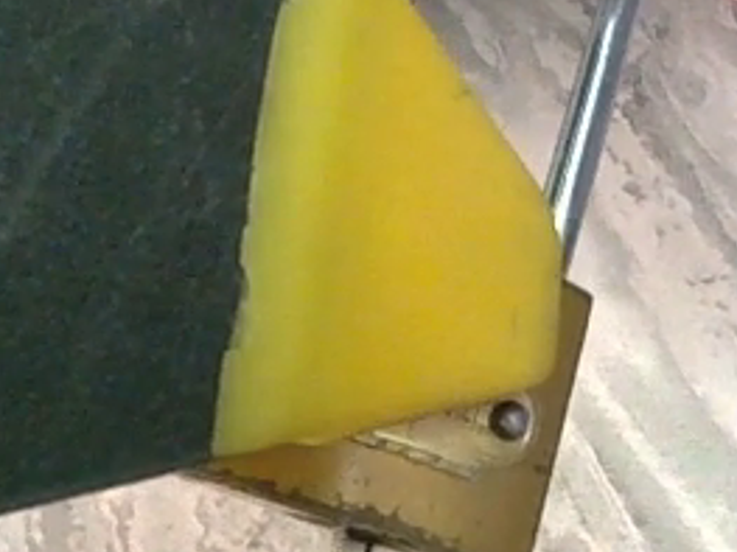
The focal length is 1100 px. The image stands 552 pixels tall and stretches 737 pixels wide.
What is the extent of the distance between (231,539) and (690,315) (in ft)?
0.216

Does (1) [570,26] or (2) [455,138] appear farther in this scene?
(1) [570,26]

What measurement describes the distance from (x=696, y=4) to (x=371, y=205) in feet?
0.299

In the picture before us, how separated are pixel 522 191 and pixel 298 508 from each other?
31 mm

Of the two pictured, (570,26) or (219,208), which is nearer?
(219,208)

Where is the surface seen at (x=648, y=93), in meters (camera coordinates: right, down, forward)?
(0.037, -0.024, 0.145)

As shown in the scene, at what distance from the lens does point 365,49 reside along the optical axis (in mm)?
73

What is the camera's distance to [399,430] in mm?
87

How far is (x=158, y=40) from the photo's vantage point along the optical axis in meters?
0.065

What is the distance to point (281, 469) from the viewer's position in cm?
8.5

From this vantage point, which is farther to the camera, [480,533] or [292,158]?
[480,533]

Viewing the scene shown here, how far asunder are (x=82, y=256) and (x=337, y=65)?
0.069 ft

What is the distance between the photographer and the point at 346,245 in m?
0.071

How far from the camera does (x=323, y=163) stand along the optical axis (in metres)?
0.070

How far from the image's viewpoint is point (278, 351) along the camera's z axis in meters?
0.066

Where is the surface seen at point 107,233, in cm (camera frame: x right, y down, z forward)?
(-1.5, -0.2, 6.3)

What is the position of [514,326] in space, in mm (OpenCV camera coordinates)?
(11, 4, 85)

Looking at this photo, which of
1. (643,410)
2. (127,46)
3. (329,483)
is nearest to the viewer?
(127,46)

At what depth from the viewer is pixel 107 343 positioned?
6.2cm

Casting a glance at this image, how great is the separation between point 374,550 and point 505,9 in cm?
9.0

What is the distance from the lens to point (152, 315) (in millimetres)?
64

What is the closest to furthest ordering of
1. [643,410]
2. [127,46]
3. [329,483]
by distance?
[127,46] < [329,483] < [643,410]
